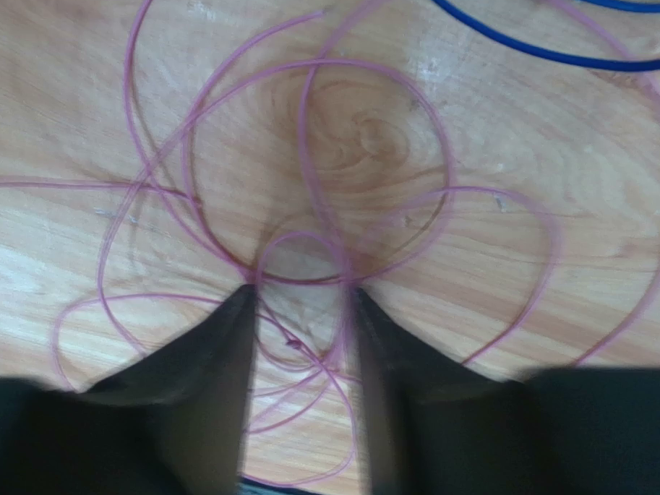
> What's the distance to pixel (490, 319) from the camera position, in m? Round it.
0.16
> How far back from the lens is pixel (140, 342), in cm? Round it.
16
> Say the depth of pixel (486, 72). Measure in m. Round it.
0.11
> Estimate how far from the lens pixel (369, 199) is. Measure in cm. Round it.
13
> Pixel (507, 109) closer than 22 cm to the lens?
yep
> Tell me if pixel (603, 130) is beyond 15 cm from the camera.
nope
